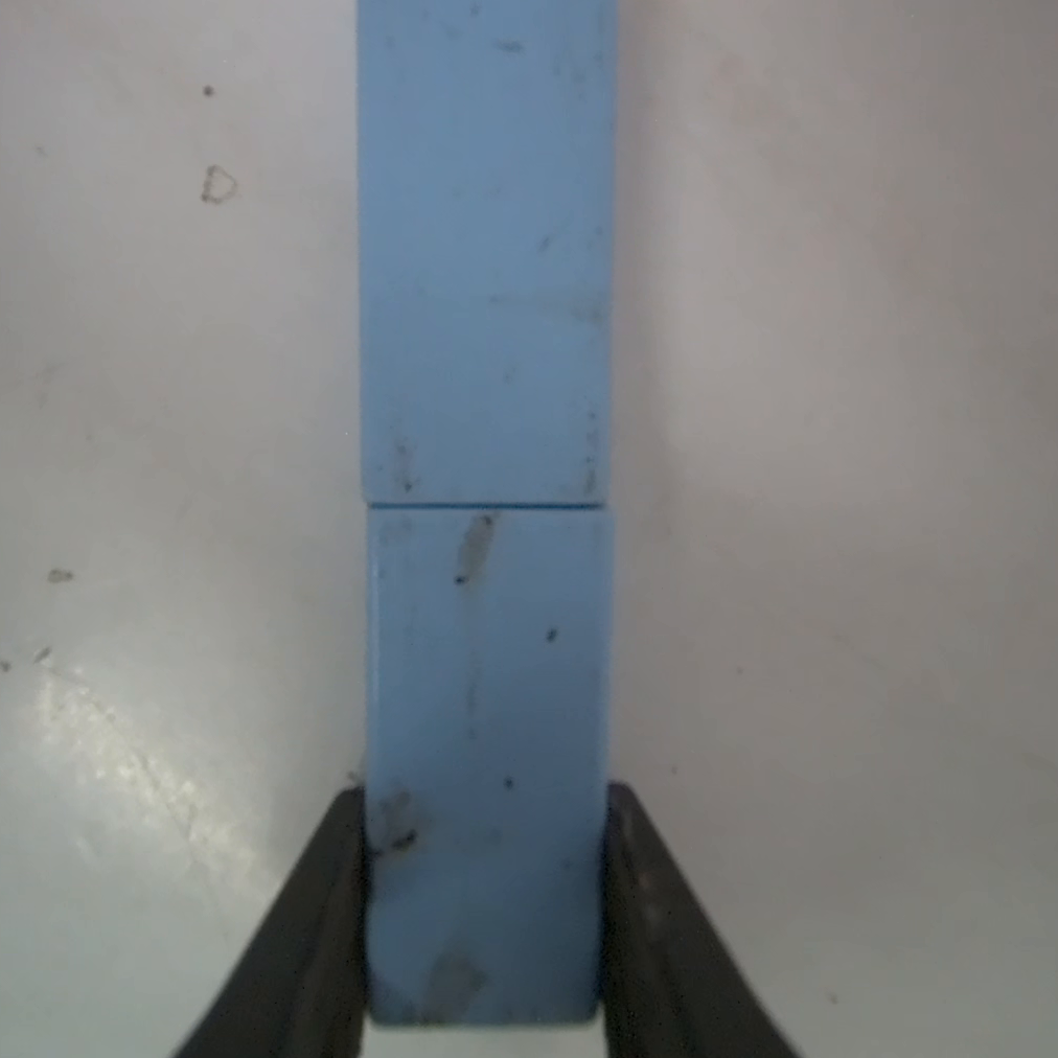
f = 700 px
width (the blue block at (489,765)): 0.028 m
the blue block at (489,765) end-to-end length: 0.058 m
lens-to-blue block at (489,765) distance: 0.083 m
